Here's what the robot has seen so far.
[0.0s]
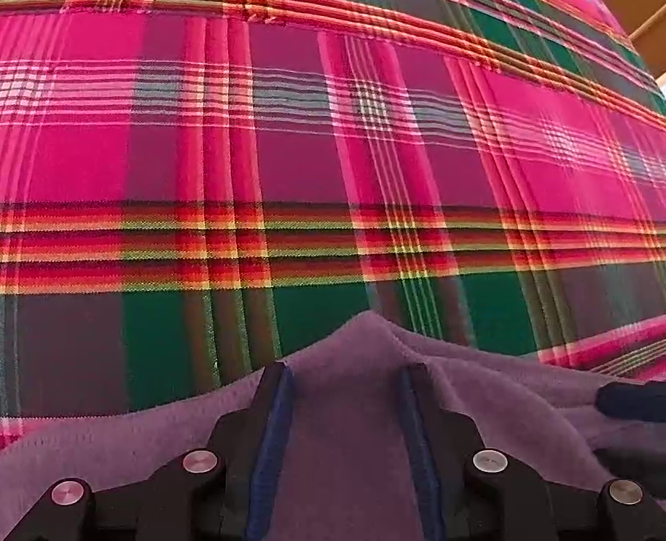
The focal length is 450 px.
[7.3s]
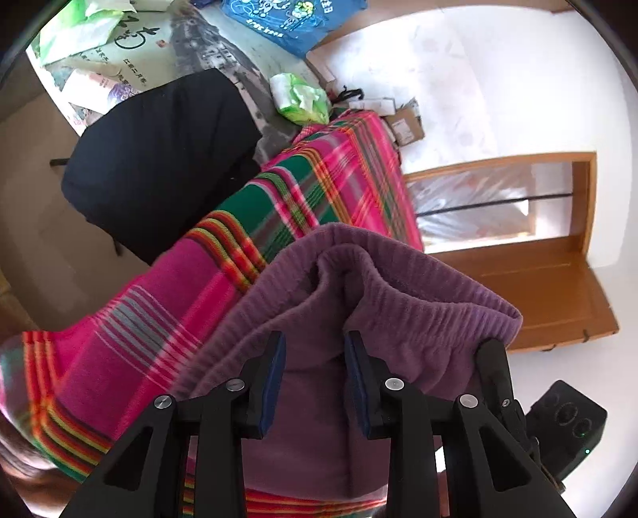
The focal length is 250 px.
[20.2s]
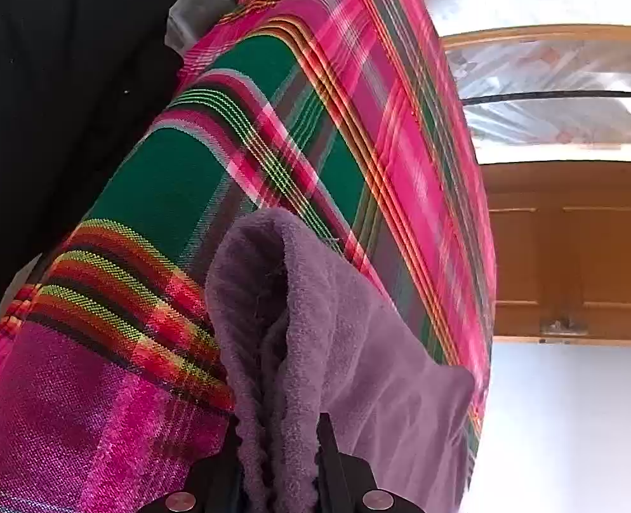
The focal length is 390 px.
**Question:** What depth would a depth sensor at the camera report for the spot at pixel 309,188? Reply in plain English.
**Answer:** From the lens, the spot at pixel 309,188 is about 16.7 centimetres away.

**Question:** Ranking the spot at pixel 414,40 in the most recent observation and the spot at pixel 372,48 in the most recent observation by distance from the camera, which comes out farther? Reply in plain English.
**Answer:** Of the spot at pixel 414,40 in the most recent observation and the spot at pixel 372,48 in the most recent observation, the one with the larger depth is the spot at pixel 414,40 in the most recent observation.

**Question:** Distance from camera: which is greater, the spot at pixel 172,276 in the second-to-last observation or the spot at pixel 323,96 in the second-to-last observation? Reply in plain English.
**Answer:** Looking at the spot at pixel 172,276 in the second-to-last observation and the spot at pixel 323,96 in the second-to-last observation, the one further back is the spot at pixel 323,96 in the second-to-last observation.

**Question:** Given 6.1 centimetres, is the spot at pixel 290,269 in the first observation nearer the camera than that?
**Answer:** No

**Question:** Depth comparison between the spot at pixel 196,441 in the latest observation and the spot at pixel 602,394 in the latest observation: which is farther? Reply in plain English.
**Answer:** Between the spot at pixel 602,394 in the latest observation and the spot at pixel 196,441 in the latest observation, the one that lies farther from the camera is the spot at pixel 602,394 in the latest observation.

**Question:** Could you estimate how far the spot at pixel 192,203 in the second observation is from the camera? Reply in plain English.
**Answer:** By my estimate, the spot at pixel 192,203 in the second observation is 22.0 centimetres from the camera.

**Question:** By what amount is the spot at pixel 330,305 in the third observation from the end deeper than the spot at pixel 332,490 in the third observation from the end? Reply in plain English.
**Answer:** The depth offset of the spot at pixel 330,305 in the third observation from the end relative to the spot at pixel 332,490 in the third observation from the end is 3.0 centimetres.

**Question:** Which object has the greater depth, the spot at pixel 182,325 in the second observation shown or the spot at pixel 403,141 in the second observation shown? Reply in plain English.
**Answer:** Depth comparison of the spot at pixel 182,325 in the second observation shown and the spot at pixel 403,141 in the second observation shown: the farther is the spot at pixel 403,141 in the second observation shown.

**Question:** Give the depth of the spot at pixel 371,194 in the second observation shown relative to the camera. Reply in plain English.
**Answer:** The spot at pixel 371,194 in the second observation shown has a depth from the camera of 36.2 centimetres.

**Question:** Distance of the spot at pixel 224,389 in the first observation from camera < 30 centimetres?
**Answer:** Yes

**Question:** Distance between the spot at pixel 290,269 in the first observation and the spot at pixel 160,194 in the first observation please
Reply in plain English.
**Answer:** The straight-line distance between the spot at pixel 290,269 in the first observation and the spot at pixel 160,194 in the first observation is 5.1 centimetres.

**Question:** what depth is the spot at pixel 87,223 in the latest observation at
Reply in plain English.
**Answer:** The camera is separated from the spot at pixel 87,223 in the latest observation by 9.2 centimetres.

